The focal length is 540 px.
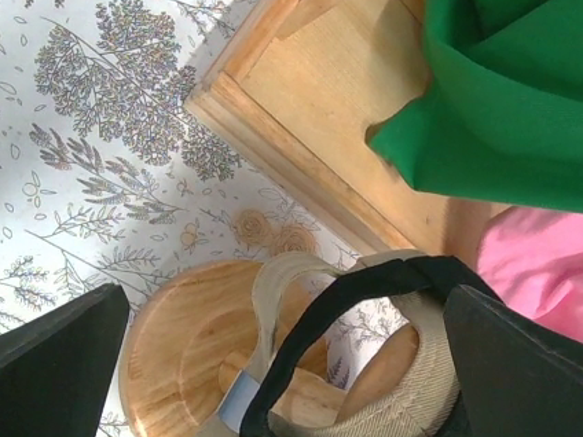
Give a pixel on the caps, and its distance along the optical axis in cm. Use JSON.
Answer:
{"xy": [288, 348], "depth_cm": 18.5}

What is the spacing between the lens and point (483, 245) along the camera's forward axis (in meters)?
0.468

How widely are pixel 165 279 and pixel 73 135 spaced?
11.2 centimetres

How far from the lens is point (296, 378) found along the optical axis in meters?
0.295

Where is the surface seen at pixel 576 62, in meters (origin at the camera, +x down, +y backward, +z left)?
(-0.098, -0.332, -0.179)

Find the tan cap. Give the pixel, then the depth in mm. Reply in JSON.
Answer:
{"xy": [404, 423], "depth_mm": 176}

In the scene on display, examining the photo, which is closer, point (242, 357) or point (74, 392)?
point (74, 392)

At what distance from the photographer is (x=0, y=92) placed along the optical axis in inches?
12.66

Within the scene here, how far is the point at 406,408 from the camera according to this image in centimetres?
17.7

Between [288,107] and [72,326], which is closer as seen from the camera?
[72,326]

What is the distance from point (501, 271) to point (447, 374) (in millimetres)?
303

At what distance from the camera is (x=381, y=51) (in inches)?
18.87

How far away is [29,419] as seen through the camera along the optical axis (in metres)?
0.095

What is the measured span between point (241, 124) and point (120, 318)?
0.758 feet

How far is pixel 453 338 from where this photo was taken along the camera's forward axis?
0.144 m

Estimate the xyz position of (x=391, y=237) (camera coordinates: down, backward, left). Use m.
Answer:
(0.014, -0.412, -0.077)

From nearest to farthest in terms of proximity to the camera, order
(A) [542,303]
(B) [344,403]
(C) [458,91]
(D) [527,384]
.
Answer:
1. (D) [527,384]
2. (B) [344,403]
3. (C) [458,91]
4. (A) [542,303]

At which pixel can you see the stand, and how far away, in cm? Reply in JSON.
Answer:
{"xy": [184, 355], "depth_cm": 34.6}

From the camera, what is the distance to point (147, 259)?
14.29 inches

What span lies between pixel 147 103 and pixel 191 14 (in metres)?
0.077
